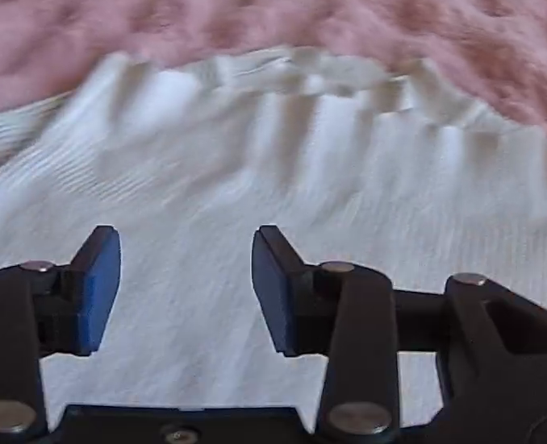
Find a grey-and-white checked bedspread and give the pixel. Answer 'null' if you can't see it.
null
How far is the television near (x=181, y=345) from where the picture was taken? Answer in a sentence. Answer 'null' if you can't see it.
null
